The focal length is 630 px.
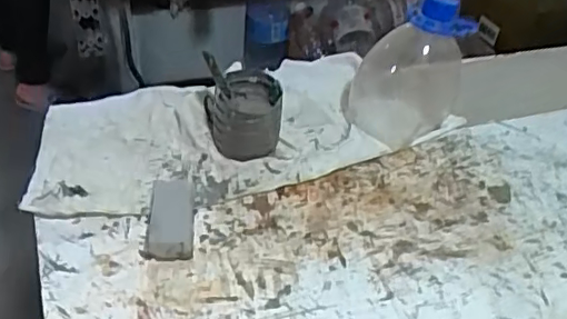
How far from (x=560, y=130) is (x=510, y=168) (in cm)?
8.8

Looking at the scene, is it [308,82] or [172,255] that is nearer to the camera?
[172,255]

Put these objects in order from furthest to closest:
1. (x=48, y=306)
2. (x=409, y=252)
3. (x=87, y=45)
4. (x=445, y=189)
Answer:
(x=87, y=45) > (x=445, y=189) > (x=409, y=252) > (x=48, y=306)

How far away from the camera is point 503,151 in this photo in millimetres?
636

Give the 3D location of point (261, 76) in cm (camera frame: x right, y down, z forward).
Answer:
(-2.2, -7.9, 60.0)

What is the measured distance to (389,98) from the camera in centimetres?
63.7

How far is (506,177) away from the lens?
0.607m

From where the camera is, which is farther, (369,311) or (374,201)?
(374,201)

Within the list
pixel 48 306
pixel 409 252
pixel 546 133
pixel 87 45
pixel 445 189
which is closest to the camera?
pixel 48 306

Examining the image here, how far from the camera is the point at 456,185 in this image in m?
0.590

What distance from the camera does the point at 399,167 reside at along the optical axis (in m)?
0.604

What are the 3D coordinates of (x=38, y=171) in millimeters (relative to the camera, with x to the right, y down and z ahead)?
(-223, 11, 554)

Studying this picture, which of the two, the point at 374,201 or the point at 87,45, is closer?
the point at 374,201

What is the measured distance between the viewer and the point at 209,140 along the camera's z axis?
60.3 centimetres

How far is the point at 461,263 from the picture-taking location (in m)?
0.522

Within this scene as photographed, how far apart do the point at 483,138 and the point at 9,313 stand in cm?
158.5

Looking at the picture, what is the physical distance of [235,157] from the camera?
0.598 meters

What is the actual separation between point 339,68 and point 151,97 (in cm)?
21.0

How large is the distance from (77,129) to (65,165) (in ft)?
0.183

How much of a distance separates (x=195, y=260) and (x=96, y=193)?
0.381 ft

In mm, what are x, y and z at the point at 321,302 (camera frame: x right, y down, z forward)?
(29, 111, 481)

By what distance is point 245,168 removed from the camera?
57.3 cm

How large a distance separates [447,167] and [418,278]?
0.141 metres
